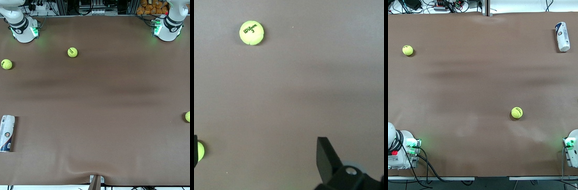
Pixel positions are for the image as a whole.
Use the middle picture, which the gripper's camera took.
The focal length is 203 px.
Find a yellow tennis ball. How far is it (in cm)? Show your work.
Position in the image: (251, 33)
Endpoints: (239, 32), (264, 32)
Apparent span = 264 - 239 = 25 px
True span ~ 7.0 cm
Distance from the camera = focal length * true span / apparent span = 203 * 7.0 / 25 = 56.8 cm
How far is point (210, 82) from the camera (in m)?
0.638
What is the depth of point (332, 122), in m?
0.653
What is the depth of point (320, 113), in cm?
64.9
